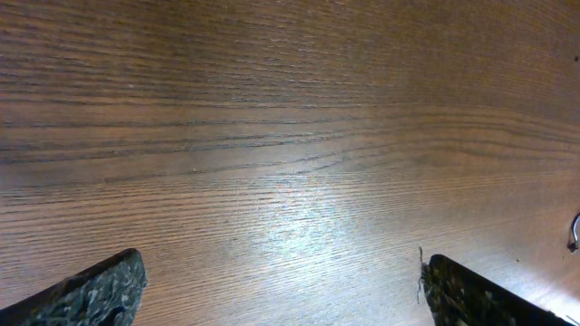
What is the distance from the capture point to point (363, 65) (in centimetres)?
14.3

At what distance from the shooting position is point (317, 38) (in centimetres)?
12.7

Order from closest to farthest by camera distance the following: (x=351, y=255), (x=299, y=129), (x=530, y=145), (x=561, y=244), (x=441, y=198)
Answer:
(x=299, y=129)
(x=351, y=255)
(x=441, y=198)
(x=530, y=145)
(x=561, y=244)

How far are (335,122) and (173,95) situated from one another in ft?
0.253

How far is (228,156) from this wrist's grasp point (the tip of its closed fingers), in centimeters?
5.6

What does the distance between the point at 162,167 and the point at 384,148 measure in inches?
4.72

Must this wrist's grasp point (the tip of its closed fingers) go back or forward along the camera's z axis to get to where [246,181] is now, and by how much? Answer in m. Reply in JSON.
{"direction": "forward", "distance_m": 0.042}

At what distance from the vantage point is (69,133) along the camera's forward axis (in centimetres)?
9.8

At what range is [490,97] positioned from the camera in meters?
0.203

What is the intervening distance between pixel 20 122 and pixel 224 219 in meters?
0.082

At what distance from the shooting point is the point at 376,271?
219 mm

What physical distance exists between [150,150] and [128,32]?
0.137 feet

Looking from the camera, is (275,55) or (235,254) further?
(235,254)

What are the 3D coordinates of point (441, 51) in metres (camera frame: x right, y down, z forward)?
(0.085, -0.064, 0.164)

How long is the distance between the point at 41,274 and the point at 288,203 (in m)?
0.106

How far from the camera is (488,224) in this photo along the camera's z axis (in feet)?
0.917

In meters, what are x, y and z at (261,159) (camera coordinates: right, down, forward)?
(-0.014, -0.002, 0.137)

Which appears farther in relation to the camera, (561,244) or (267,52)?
(561,244)

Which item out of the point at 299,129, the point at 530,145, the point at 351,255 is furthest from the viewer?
the point at 530,145

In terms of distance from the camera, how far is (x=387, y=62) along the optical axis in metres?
0.150

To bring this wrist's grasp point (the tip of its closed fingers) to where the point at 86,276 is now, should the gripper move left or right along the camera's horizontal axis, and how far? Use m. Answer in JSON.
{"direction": "left", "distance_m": 0.049}

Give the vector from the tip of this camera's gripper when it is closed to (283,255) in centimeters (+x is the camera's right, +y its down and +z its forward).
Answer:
(-0.3, 1.8, 7.2)

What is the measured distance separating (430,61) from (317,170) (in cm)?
8.9

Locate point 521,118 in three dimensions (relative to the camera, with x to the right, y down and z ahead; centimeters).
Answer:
(18.5, -3.7, 23.3)

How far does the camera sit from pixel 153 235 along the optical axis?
0.126 metres

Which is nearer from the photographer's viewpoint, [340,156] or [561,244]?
[340,156]

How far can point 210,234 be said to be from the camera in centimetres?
13.9
